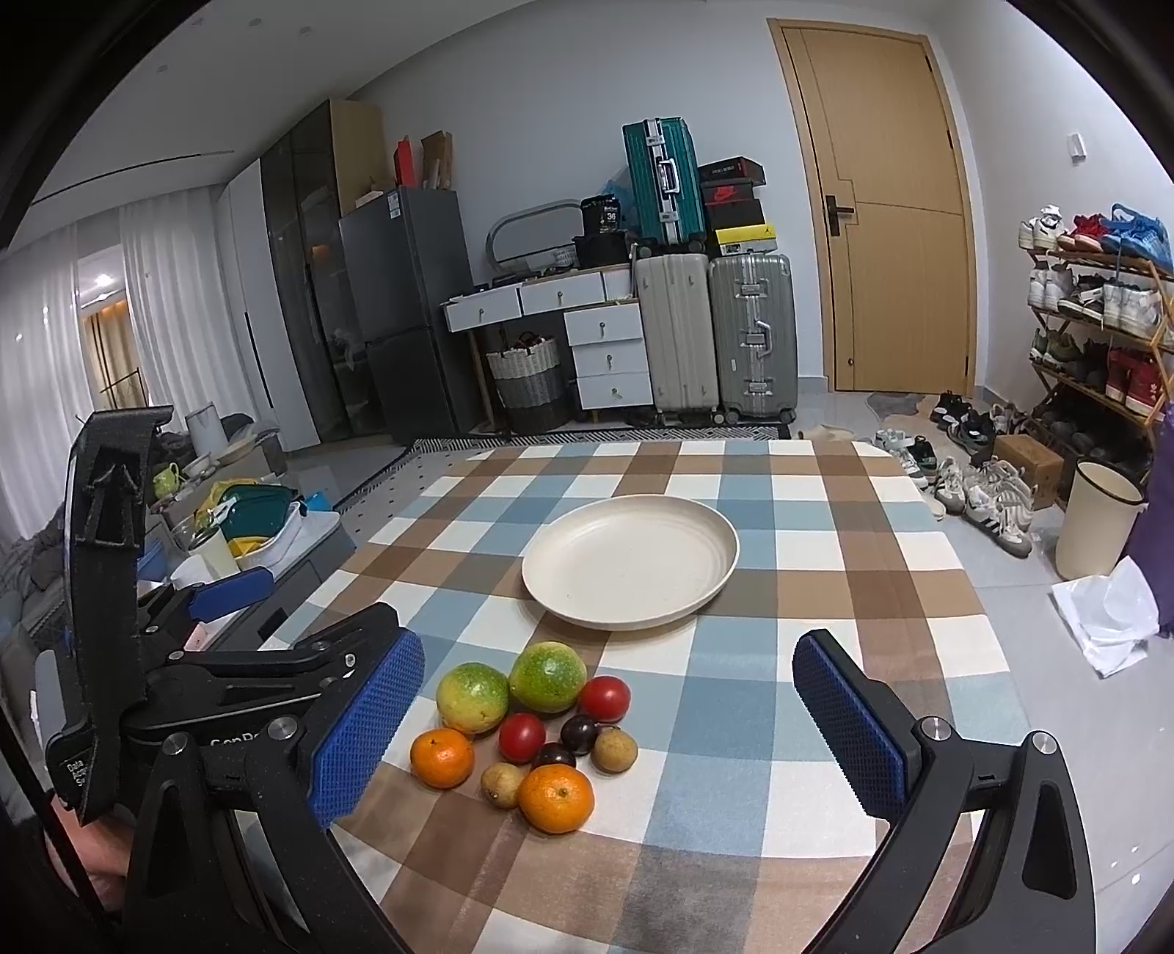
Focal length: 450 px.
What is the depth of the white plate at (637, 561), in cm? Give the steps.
Real size ≈ 19.7 cm
Edge pixels: (522, 577), (738, 548)
Size in pixels = √((738 − 522)² + (577 − 548)²) = 218 px
Depth = focal length × real size / size in pixels = 450 × 19.7 / 218 = 40.7 cm
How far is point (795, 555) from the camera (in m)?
0.40
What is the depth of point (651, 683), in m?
0.30
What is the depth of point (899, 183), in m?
1.48
